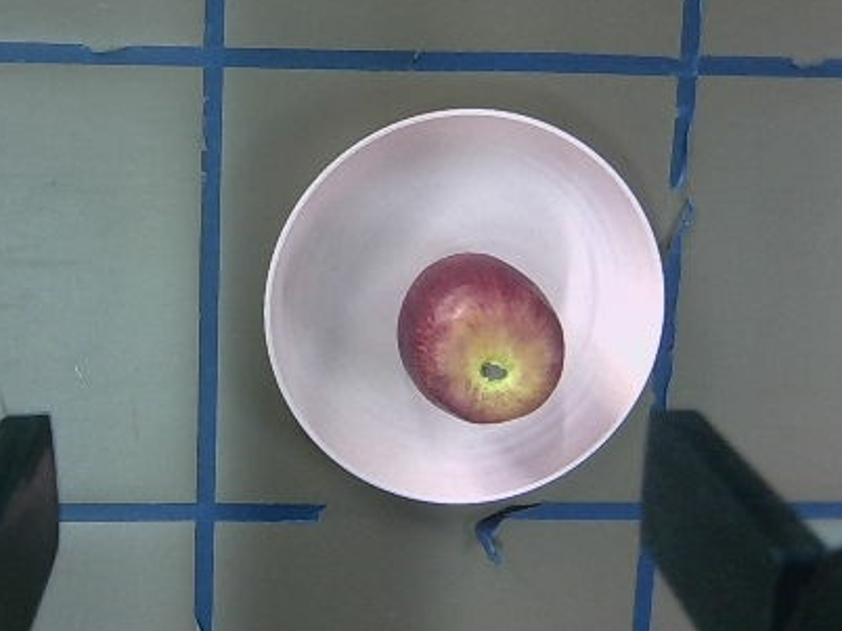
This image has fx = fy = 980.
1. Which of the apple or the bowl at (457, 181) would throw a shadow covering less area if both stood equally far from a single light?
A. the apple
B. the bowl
A
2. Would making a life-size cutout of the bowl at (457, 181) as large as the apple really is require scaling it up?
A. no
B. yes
A
